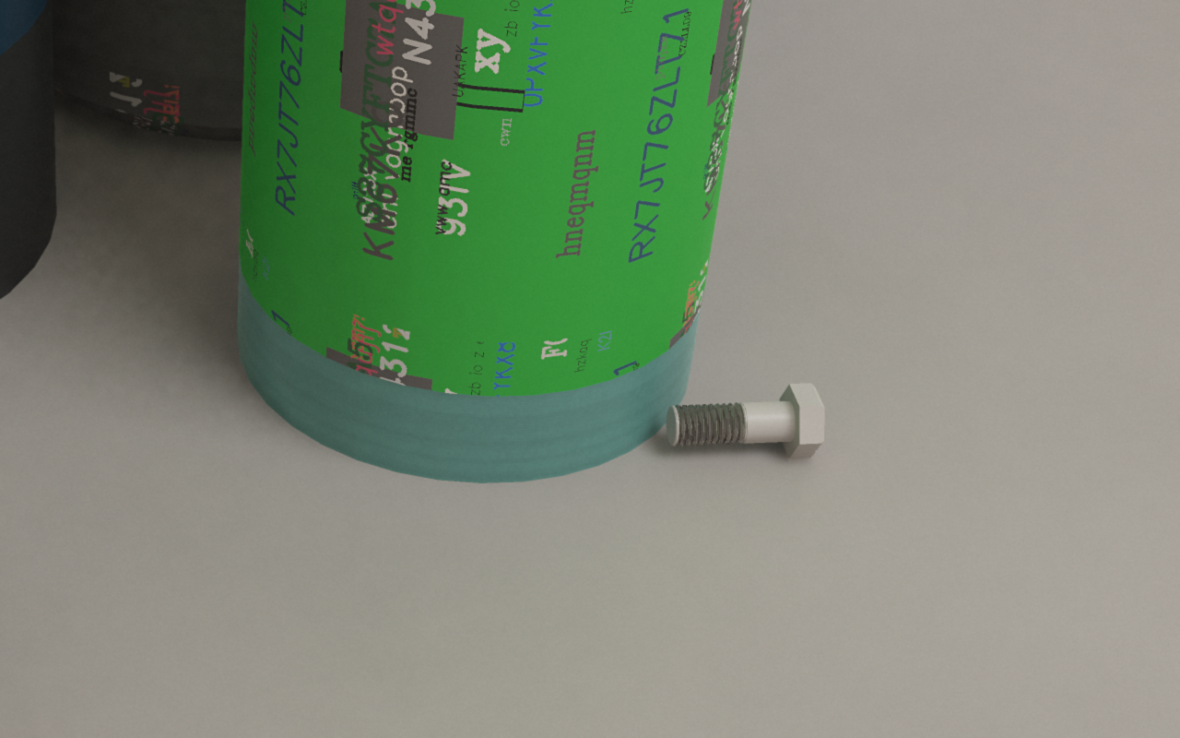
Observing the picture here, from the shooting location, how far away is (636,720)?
0.971 feet

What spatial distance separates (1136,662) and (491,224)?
0.102 meters

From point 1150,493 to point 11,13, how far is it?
0.176 m

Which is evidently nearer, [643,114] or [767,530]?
[643,114]

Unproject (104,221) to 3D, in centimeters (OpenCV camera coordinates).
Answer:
(-7.6, -2.3, 37.5)

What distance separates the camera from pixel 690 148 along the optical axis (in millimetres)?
315

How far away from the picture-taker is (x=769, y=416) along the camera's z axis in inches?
13.36

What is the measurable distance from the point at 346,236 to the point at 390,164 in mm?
14

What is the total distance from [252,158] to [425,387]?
0.129 ft

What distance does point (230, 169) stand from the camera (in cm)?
39.2

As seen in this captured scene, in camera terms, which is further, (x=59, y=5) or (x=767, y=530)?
(x=59, y=5)

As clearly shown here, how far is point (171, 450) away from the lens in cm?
33.0

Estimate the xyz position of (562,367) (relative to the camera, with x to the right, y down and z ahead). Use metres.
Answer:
(-0.004, 0.000, 0.323)

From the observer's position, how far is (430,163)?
30.2 cm

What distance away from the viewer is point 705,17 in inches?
11.94

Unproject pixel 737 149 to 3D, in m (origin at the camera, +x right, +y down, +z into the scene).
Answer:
(0.026, -0.038, 0.415)

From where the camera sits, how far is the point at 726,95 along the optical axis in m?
0.319

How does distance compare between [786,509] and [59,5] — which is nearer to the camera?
[786,509]

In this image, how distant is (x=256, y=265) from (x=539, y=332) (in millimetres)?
43

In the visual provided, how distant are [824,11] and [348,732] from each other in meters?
0.221

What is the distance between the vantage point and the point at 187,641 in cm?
29.9

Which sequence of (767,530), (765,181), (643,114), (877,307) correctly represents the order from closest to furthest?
(643,114), (767,530), (877,307), (765,181)

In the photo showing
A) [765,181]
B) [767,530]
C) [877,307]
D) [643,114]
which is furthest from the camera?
[765,181]
